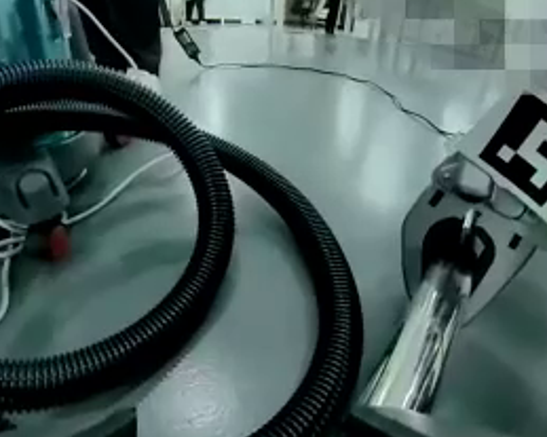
Comparing the spot at pixel (524, 269) and the spot at pixel (271, 321), the smaller distance from the camera belongs to the spot at pixel (271, 321).
Judging by eye, the spot at pixel (448, 264) is 26.6 cm from the camera.
The camera depth at the spot at pixel (298, 435) is 18.4 cm.
From the camera's viewpoint, the farther of the spot at pixel (89, 108) and the spot at pixel (349, 374) is the spot at pixel (89, 108).
The spot at pixel (123, 349) appears at a camera distance of 21.7 cm.
